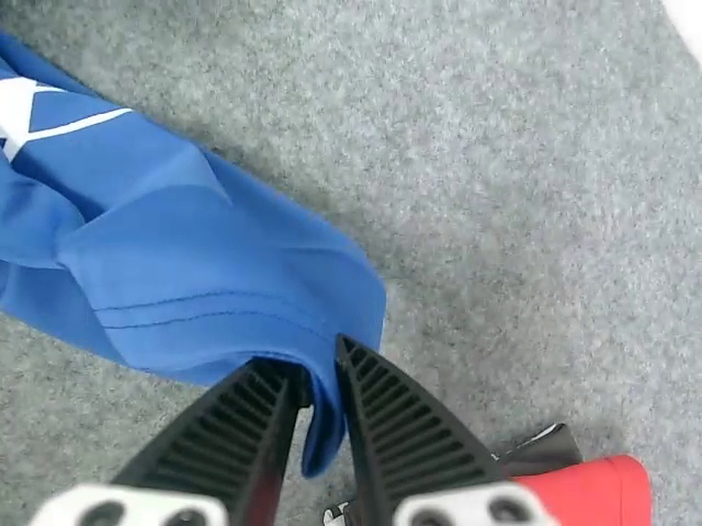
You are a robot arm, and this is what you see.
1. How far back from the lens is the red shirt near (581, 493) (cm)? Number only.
28.0
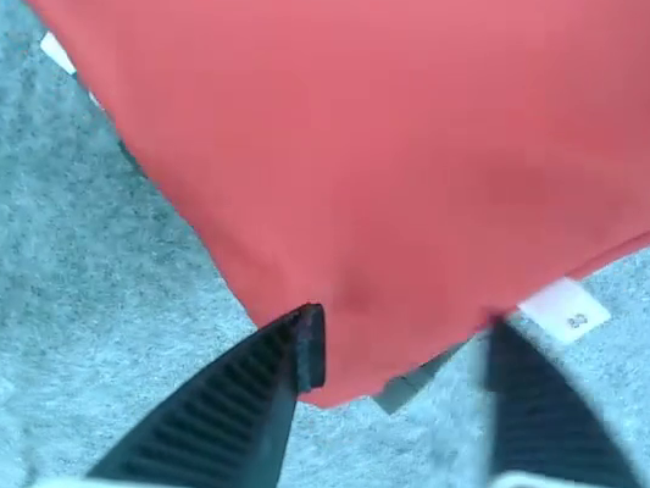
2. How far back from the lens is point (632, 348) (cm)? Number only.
24.3
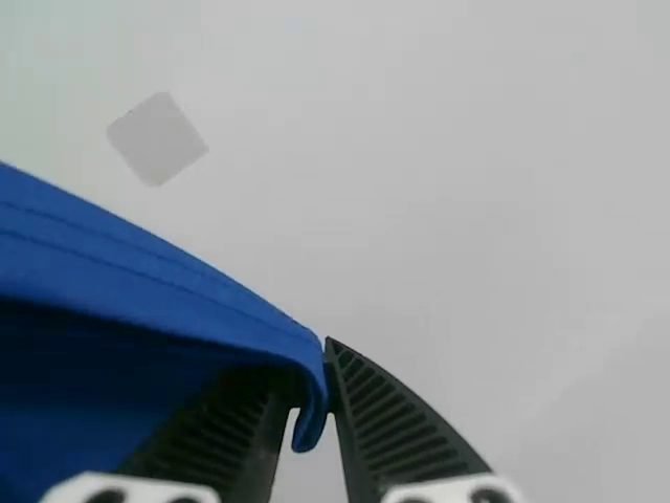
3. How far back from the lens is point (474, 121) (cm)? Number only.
33.8
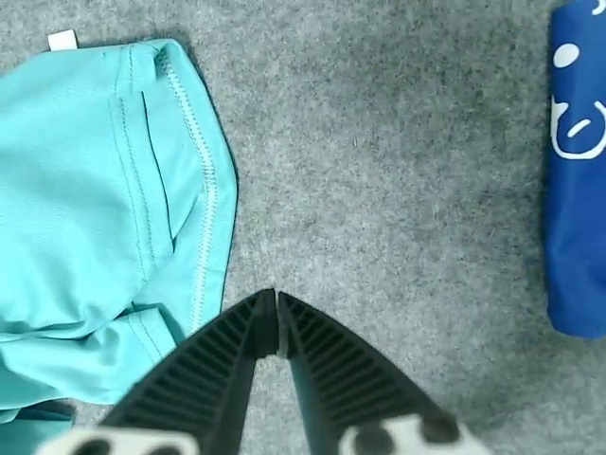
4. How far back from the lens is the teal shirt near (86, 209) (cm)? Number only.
19.7
